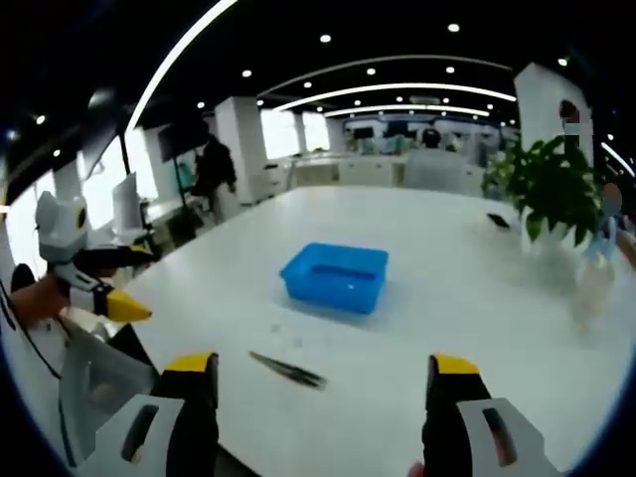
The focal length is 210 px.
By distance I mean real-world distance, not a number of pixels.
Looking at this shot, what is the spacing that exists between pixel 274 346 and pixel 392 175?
2.59m

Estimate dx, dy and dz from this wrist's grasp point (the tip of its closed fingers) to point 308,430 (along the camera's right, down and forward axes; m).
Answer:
(-0.018, 0.135, 0.046)

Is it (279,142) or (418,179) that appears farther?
(279,142)

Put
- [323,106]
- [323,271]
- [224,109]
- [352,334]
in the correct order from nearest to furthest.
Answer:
[352,334] < [323,271] < [224,109] < [323,106]

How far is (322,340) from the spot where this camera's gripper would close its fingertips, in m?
0.18

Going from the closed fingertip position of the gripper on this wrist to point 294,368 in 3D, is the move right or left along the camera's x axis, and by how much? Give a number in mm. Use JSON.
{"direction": "left", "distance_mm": 39}

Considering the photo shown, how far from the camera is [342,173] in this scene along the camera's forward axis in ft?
9.01

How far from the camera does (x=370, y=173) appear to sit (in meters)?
2.54

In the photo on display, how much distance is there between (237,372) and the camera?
247mm

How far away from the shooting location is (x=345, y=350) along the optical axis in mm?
269

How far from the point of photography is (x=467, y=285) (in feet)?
1.10

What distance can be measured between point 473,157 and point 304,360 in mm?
3435

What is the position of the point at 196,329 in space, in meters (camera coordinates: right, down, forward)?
(-0.231, 0.143, 0.324)

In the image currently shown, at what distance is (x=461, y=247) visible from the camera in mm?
454

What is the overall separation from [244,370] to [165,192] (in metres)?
4.36

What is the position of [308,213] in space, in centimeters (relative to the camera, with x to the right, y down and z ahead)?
(-4.8, -15.1, 80.2)

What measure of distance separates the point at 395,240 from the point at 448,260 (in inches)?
6.07

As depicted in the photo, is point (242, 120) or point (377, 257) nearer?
point (377, 257)

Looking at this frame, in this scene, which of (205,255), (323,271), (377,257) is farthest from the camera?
(205,255)

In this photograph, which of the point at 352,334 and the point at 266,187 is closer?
the point at 352,334

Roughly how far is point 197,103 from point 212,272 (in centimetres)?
417.1

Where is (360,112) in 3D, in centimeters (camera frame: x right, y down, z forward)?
(109.0, -387.9, 485.9)

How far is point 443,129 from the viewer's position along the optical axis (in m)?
4.03

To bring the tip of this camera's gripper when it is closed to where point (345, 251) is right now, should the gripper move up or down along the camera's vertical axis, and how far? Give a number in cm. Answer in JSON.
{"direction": "up", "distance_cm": 6.3}

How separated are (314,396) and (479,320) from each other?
0.28m

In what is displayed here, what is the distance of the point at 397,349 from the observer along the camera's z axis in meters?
0.26

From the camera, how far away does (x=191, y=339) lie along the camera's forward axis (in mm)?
302
